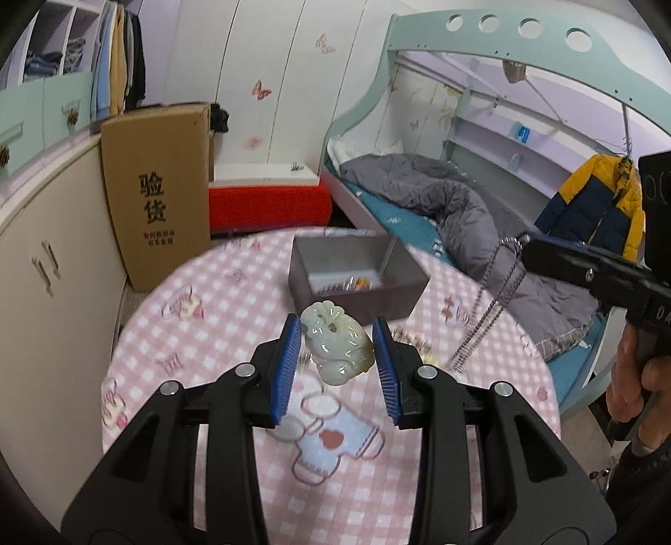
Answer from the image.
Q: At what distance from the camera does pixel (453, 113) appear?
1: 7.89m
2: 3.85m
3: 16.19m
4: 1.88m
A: 4
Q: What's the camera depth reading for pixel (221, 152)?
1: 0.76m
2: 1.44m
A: 2
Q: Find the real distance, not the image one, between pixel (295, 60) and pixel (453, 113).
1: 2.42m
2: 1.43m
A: 2
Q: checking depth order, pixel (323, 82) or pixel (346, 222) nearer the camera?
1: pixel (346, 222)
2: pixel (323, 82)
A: 2
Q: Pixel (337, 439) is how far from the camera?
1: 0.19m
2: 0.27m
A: 1
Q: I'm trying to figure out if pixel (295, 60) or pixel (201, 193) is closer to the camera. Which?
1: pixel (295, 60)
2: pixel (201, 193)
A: 2
